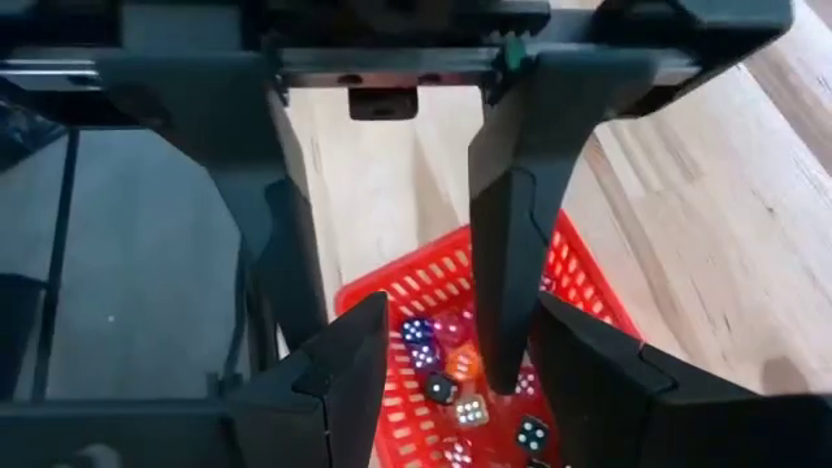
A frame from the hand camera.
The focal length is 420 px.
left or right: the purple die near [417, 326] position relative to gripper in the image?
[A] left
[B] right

A

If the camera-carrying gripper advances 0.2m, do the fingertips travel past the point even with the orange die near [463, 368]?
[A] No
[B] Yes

B

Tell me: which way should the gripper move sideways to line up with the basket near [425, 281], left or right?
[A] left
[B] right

A

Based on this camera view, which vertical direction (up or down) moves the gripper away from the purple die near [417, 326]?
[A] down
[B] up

B

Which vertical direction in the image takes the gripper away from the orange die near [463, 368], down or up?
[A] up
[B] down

A

